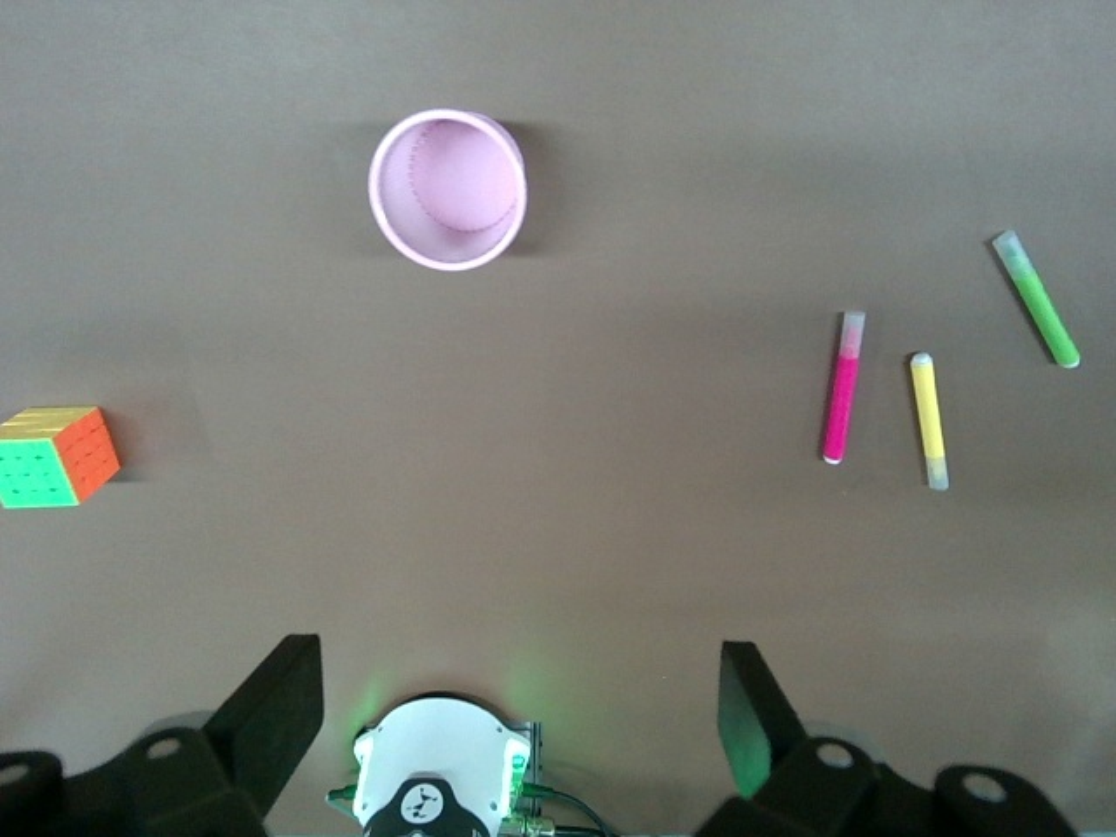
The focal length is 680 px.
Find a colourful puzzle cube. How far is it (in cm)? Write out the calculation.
Pixel: (56, 449)
Opposite edges: (57, 409), (61, 505)
Size in the image = √((61 − 57)² + (505 − 409)²) = 96 px
Real size ≈ 7.7 cm
Depth = focal length × real size ÷ size in the image = 680 × 7.7 ÷ 96 = 54.5 cm
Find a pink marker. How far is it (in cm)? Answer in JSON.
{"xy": [855, 318], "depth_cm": 52.1}
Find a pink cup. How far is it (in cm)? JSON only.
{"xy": [447, 182], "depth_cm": 47.4}
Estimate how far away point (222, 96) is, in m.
0.451
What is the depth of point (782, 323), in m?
0.528
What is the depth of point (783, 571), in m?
0.635
